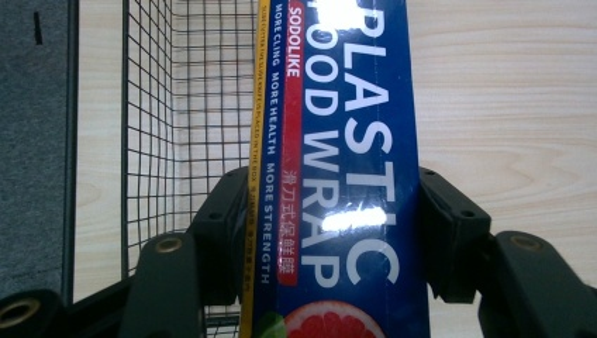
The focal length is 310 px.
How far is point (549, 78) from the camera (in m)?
0.261
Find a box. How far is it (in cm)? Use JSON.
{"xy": [345, 169], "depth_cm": 8.6}
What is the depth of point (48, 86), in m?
0.841
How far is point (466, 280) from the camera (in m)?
0.075
